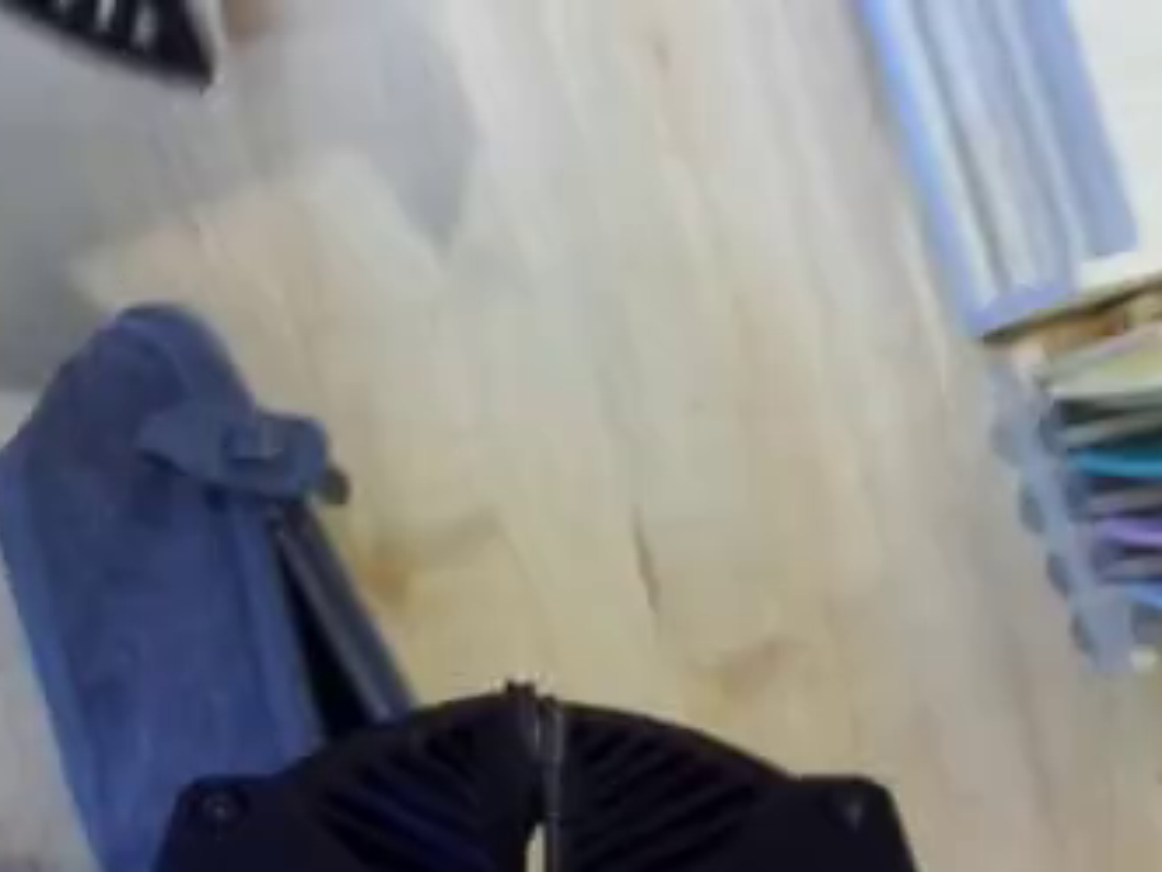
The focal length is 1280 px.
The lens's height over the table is 0.352 m.
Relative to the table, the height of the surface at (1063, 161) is 0.036 m.
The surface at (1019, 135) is 0.026 m above the table.
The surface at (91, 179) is 0.000 m above the table.
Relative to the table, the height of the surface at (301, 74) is 0.000 m.
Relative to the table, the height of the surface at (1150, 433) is 0.054 m.
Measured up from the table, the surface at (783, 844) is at 0.248 m.
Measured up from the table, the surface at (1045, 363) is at 0.017 m.
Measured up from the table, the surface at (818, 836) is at 0.248 m.
